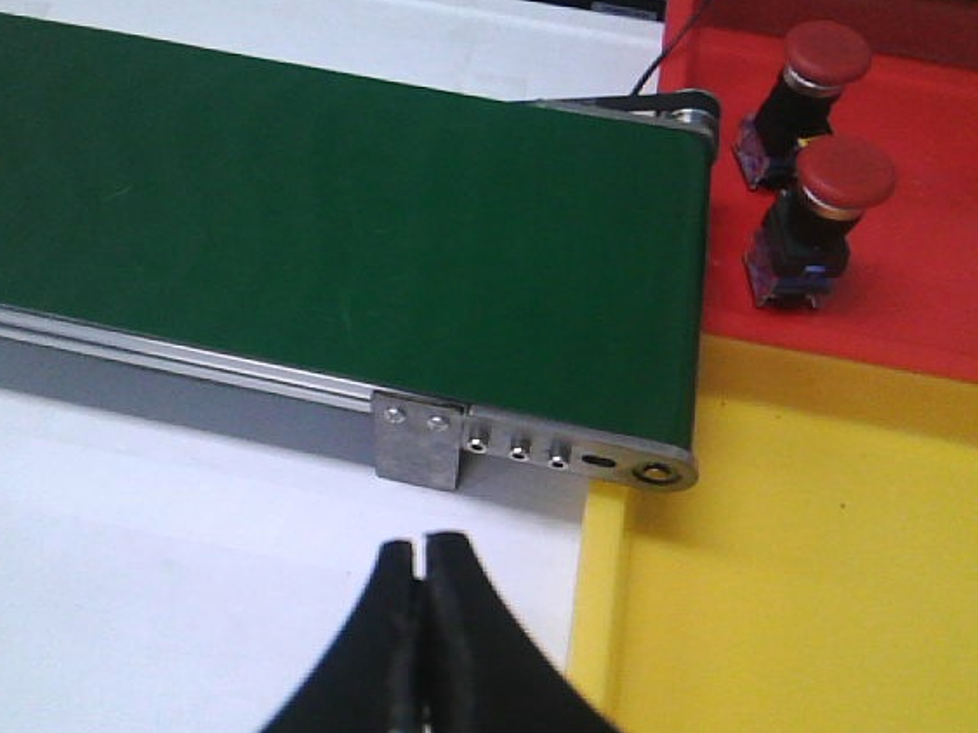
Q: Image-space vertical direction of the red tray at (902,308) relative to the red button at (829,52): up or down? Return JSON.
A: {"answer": "down"}
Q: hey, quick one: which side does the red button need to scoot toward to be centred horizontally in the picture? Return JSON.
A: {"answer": "left"}
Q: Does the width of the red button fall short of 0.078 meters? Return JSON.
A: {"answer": true}
